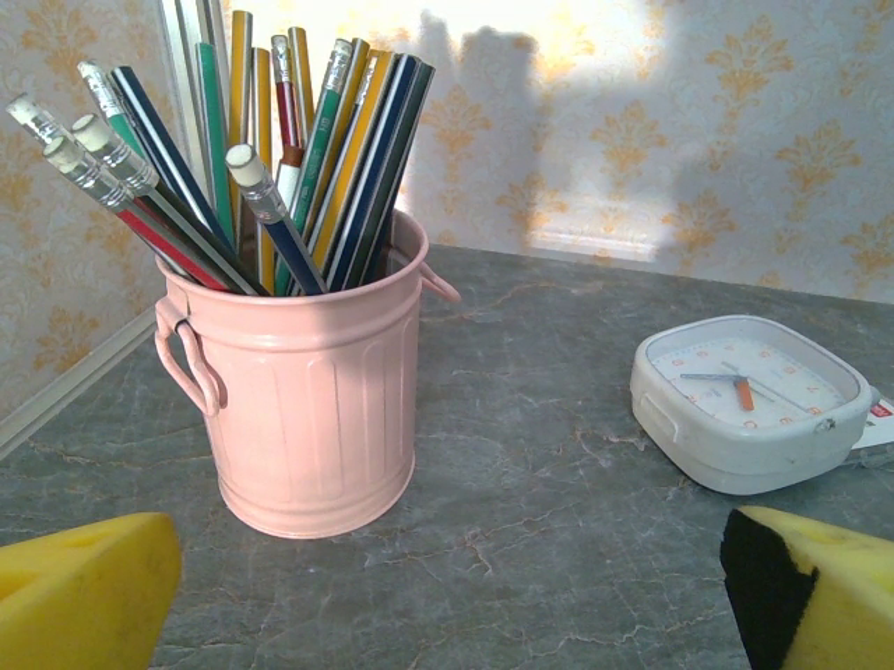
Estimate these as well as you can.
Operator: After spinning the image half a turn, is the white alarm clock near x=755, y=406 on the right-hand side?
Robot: no
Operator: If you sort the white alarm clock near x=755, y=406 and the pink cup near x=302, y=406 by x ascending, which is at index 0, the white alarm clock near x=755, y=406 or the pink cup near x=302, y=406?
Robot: the pink cup
